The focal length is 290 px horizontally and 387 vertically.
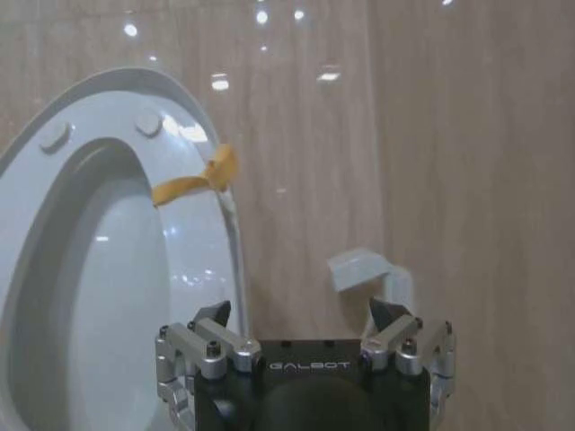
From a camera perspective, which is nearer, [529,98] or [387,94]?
[529,98]

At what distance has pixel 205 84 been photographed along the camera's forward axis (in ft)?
2.287

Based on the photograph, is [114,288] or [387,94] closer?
[114,288]

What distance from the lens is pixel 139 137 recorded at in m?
0.388

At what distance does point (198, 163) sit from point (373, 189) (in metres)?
0.425

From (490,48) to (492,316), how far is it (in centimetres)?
24.8

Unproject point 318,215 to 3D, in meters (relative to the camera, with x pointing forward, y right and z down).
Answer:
(0.666, 0.064, -0.004)

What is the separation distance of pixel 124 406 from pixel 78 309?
0.399ft

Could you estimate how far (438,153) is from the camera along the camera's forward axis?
0.469 m

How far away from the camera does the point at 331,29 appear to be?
27.55 inches

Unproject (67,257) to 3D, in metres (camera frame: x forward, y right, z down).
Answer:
(0.398, -0.311, 0.041)

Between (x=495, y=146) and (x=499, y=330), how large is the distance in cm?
16.9

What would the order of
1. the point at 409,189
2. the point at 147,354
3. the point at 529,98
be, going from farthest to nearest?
the point at 409,189
the point at 147,354
the point at 529,98

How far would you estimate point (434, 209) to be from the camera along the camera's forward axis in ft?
1.573

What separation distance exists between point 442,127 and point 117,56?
0.740 m

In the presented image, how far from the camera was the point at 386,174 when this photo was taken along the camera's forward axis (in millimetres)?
658

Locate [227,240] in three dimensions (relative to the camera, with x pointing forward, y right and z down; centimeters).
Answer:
(34.7, -7.5, 1.9)

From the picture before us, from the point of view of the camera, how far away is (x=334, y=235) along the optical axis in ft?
2.171

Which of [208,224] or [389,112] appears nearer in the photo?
[208,224]

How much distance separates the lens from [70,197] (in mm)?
397

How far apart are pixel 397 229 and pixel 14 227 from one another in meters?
0.628

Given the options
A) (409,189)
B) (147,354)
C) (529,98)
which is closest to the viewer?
(529,98)

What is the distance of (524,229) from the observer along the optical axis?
12.26 inches
